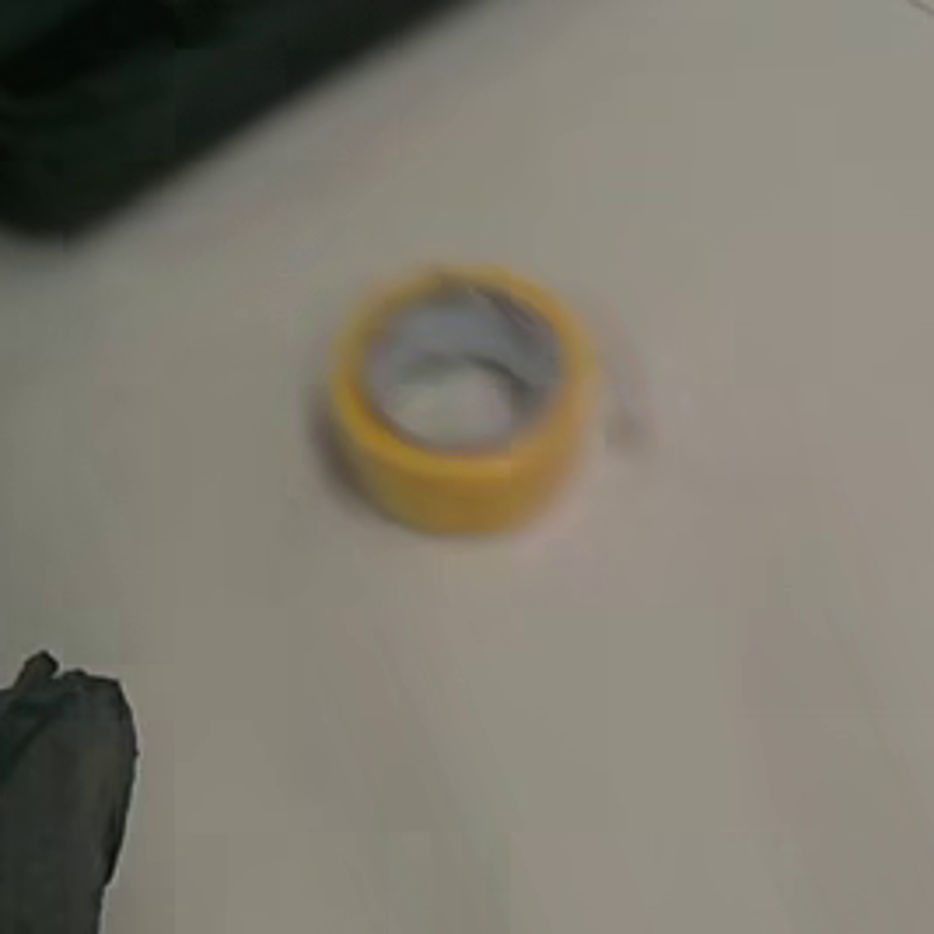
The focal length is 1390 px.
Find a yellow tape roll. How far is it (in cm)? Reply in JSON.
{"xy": [453, 316], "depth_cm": 24.8}
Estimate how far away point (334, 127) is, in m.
0.279
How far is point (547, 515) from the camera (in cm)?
23.6
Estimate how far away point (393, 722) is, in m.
0.215
